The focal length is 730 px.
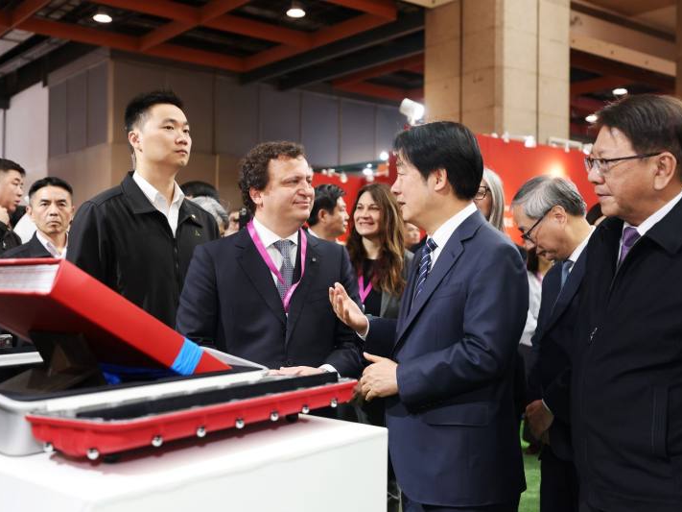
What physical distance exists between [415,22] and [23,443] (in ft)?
33.6

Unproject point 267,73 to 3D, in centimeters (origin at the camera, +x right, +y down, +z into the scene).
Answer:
(-132, -326, 1306)

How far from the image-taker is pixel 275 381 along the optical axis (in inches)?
35.9

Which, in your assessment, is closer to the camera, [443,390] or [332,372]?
[332,372]

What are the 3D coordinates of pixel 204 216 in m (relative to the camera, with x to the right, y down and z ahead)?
(-0.51, -0.15, 2.71)

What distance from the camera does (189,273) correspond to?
7.09 ft

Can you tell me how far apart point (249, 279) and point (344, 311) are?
1.30 ft

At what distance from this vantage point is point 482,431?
1.72 meters

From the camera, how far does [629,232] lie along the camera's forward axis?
5.39 ft

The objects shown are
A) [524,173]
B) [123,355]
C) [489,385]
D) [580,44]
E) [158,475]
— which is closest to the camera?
[158,475]

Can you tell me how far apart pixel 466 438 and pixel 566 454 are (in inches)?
19.3

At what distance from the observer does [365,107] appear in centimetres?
1572

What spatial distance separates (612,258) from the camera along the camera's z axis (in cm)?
165

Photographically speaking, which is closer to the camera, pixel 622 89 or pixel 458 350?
pixel 458 350

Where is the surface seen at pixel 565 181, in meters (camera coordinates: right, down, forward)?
(0.81, -0.27, 2.67)

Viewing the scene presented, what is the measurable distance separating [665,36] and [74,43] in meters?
10.6

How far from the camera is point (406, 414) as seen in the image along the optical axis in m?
1.79

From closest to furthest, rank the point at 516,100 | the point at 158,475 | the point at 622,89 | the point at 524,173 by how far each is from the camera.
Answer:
the point at 158,475 → the point at 524,173 → the point at 516,100 → the point at 622,89

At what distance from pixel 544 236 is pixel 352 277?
0.71 metres

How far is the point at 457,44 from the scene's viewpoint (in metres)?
9.28

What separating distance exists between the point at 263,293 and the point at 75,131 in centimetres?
1196

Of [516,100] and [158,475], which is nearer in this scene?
[158,475]

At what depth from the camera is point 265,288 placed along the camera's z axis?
6.97ft
